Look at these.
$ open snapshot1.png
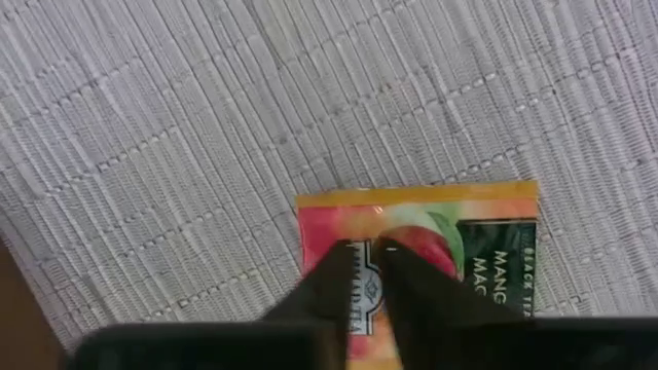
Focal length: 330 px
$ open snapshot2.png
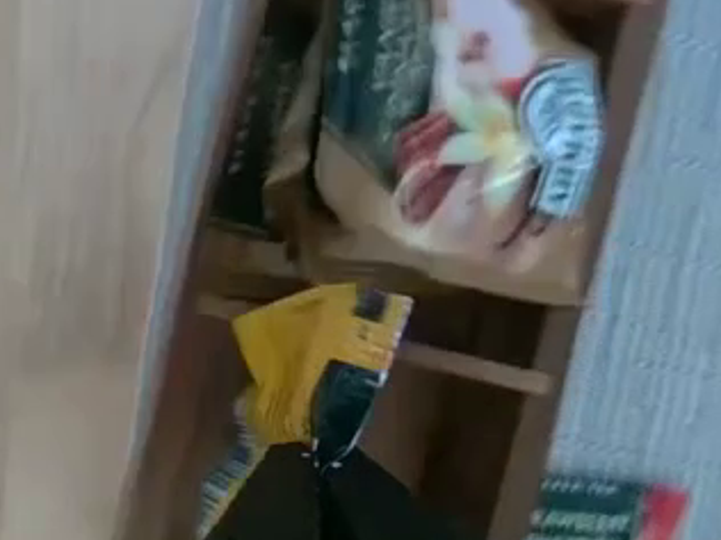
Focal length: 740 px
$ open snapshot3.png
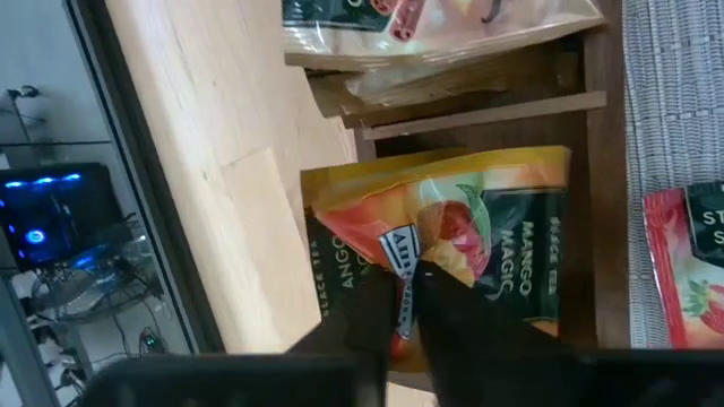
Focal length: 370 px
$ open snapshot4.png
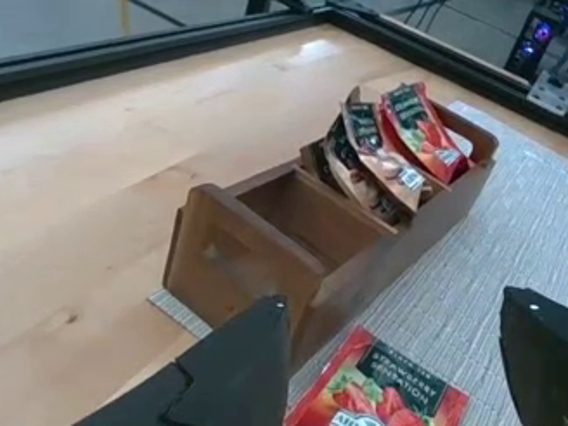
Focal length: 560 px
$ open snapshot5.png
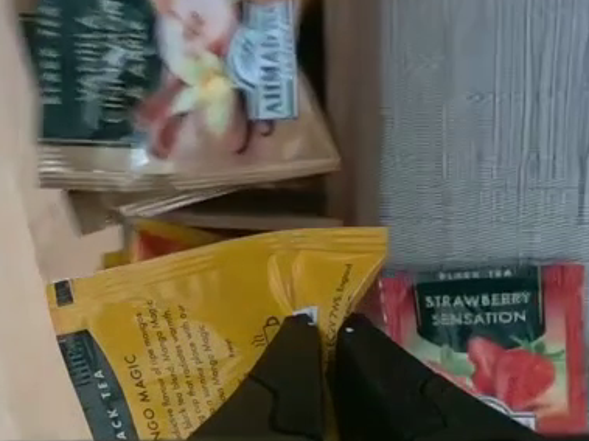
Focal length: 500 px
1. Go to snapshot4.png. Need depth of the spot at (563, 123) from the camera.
The depth at the spot at (563, 123) is 65.6 centimeters.
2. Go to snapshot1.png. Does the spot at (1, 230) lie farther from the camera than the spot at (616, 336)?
yep
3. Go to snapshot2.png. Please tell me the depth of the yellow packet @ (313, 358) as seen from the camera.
The yellow packet @ (313, 358) is at a depth of 10.8 centimeters.
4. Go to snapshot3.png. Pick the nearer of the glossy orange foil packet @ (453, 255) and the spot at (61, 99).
Of the glossy orange foil packet @ (453, 255) and the spot at (61, 99), the camera is closer to the glossy orange foil packet @ (453, 255).
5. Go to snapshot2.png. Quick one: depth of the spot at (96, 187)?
The camera sees the spot at (96, 187) at a depth of 17.4 centimeters.
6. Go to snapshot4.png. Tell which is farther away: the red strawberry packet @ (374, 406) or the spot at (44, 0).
Of the red strawberry packet @ (374, 406) and the spot at (44, 0), the one with the larger depth is the spot at (44, 0).
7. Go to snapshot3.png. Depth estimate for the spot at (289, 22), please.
Looking through the camera, the spot at (289, 22) is about 8.8 centimeters away.
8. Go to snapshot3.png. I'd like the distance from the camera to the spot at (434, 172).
Seen from the camera, the spot at (434, 172) lies at a depth of 9.9 centimeters.
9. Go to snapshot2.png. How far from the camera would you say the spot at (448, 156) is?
In camera coordinates, the spot at (448, 156) has a depth of 12.5 centimeters.
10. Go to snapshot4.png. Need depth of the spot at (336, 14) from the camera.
The spot at (336, 14) lies at roughly 74.8 centimeters from the camera.
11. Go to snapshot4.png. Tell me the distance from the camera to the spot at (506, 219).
From the lens, the spot at (506, 219) is about 44.2 centimeters away.
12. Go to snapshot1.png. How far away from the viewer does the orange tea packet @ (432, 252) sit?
Seen from the camera, the orange tea packet @ (432, 252) lies at a depth of 10.3 centimeters.
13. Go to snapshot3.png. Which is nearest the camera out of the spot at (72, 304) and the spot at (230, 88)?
For the spot at (72, 304) versus the spot at (230, 88), closer to the camera is the spot at (230, 88).
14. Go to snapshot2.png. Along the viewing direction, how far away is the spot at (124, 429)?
Judging by eye, the spot at (124, 429) is 17.6 centimeters from the camera.
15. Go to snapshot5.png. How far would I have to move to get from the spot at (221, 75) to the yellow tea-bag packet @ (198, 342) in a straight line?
distance from the spot at (221, 75) to the yellow tea-bag packet @ (198, 342) is roughly 7.3 centimeters
